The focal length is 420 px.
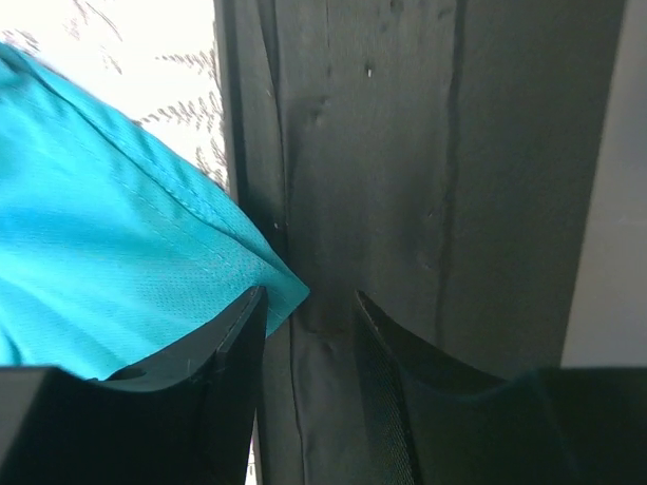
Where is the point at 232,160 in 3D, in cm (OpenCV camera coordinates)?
(-3.4, -3.1, 15.4)

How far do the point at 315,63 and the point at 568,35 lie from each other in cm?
8.7

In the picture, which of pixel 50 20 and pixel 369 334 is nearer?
pixel 369 334

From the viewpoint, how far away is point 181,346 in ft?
0.290

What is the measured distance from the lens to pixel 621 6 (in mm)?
141

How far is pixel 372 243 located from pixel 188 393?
0.117 meters

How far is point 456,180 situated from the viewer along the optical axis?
158 mm

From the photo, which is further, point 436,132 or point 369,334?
point 436,132

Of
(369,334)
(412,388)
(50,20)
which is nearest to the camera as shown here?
(412,388)

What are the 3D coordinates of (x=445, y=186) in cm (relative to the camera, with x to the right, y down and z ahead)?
(4.6, -2.1, 15.9)

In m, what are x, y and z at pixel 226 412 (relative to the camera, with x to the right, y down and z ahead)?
(-0.020, 0.035, 0.083)

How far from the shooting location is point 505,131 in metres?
0.153

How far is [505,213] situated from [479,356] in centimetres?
6.6

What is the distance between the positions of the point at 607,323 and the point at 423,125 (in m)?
0.119

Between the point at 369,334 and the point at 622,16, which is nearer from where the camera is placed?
the point at 369,334

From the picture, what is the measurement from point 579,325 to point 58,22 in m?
0.234

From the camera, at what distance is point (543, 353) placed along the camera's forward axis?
185 mm

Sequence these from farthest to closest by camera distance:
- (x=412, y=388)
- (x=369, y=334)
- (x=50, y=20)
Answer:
(x=50, y=20) → (x=369, y=334) → (x=412, y=388)

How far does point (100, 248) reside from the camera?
155 mm

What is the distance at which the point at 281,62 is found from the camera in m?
0.144

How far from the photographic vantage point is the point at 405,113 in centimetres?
15.0

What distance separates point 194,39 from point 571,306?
182 mm

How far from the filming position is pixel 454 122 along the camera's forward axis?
0.497 feet
